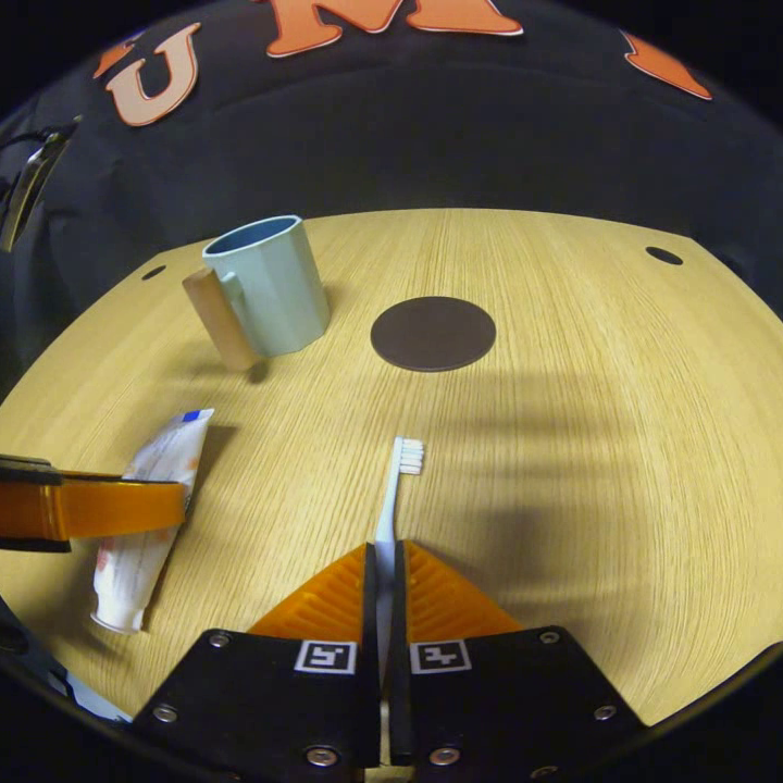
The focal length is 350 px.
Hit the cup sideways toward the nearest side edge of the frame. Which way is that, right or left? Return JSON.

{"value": "left"}

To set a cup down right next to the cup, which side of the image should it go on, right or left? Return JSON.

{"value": "left"}

